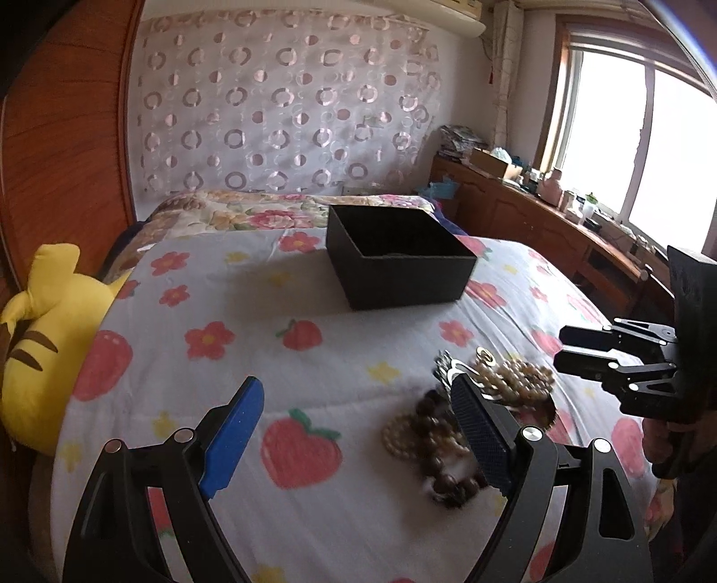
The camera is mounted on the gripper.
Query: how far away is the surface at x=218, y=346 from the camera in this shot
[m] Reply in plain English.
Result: Roughly 0.20 meters.
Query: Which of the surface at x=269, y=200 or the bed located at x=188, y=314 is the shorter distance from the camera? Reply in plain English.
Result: That would be the bed located at x=188, y=314.
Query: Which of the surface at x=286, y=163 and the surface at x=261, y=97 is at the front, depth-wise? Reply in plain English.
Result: That's the surface at x=261, y=97.
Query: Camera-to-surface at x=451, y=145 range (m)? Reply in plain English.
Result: 1.88 meters from the camera.
